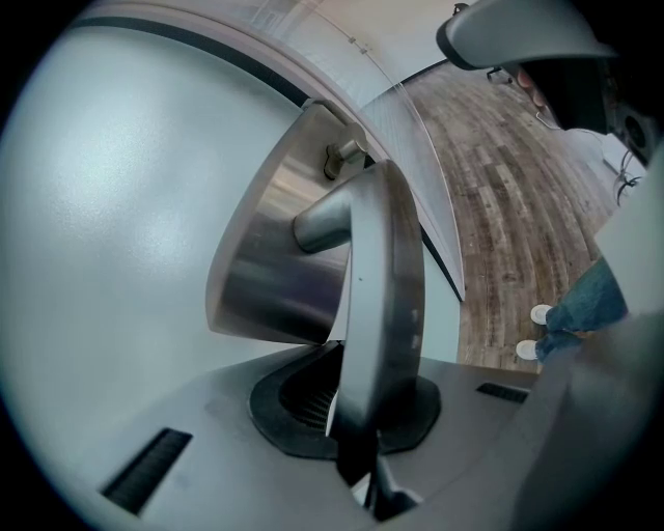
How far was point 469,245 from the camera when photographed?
2.444ft

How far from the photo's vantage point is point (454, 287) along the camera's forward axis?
52.8 centimetres

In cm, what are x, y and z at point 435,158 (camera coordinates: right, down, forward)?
(77.5, -82.6, 94.5)

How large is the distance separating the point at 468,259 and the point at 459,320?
1.141ft

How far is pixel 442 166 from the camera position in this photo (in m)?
1.00

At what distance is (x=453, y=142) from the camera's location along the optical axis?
987 millimetres

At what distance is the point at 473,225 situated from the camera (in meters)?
0.76

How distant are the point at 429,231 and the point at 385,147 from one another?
18.8 centimetres

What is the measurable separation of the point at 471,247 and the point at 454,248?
0.15 meters

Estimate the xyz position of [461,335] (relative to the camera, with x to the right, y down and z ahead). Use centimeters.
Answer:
(63.9, 35.7, 62.5)

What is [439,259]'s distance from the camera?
0.37m

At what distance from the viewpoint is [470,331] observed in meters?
0.61

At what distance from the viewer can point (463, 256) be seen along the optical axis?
756 millimetres
